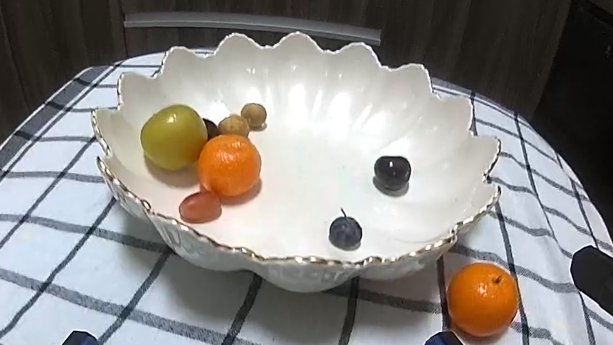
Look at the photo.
[request] Suppose a caption reads 'the blueberry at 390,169 appears on the right side of the tangerine at 483,291'. Is the caption correct?
[reply] No.
[request] If the tangerine at 483,291 and the blueberry traded places in a tray, with the tangerine at 483,291 moving to where the blueberry is, which way in the image would the tangerine at 483,291 move, right or left?
[reply] Left.
